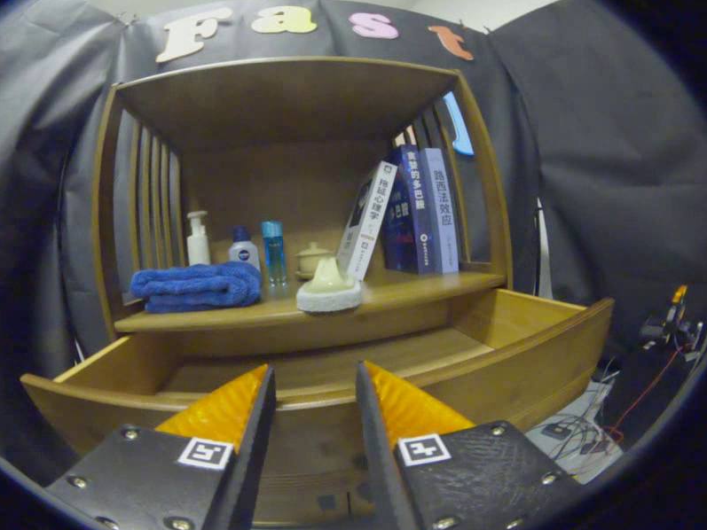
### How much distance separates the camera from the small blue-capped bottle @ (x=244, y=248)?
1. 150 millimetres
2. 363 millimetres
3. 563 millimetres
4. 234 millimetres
3.

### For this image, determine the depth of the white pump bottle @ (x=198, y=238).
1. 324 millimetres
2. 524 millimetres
2.

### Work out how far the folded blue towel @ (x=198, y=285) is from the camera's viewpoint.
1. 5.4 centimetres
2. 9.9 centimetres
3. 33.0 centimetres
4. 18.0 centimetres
3.

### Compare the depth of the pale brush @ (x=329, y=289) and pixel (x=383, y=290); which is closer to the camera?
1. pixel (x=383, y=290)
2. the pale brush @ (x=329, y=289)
2.

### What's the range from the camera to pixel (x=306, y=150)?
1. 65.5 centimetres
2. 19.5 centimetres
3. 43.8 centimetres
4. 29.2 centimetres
1.

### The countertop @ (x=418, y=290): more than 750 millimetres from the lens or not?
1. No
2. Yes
1.

